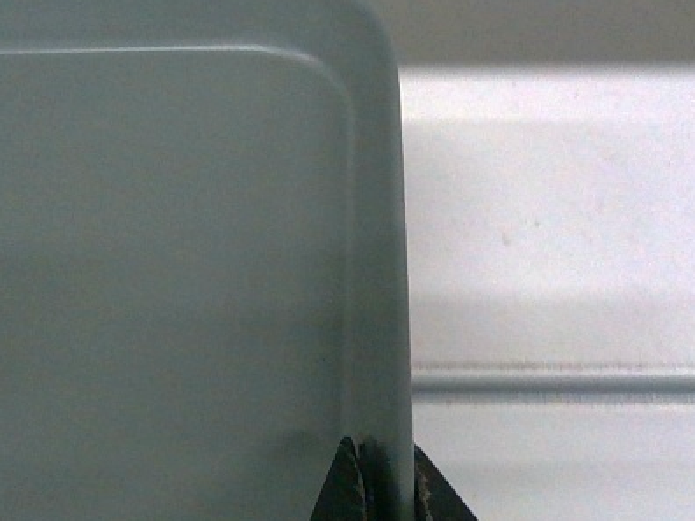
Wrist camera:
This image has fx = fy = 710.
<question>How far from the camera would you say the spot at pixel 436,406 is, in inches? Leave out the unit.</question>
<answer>7.7</answer>
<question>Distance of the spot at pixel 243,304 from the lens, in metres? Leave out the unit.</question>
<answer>0.121</answer>
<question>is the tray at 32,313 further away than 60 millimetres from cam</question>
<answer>yes</answer>
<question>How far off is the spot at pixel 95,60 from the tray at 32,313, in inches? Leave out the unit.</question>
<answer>2.4</answer>
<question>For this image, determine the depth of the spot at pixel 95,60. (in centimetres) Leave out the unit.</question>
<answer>15.2</answer>
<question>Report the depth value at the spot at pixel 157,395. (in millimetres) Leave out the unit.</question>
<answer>112</answer>
